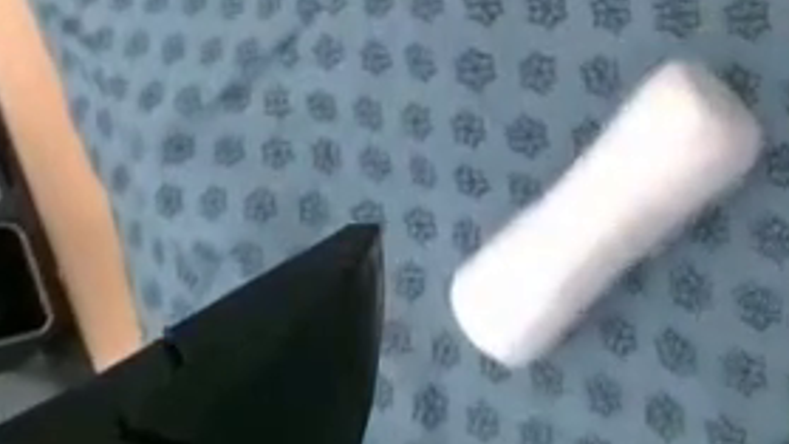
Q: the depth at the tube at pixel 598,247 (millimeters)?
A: Roughly 184 millimeters.
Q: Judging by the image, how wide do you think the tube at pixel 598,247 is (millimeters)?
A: Roughly 24 millimeters.
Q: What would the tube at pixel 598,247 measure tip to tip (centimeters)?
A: Roughly 7.6 centimeters.
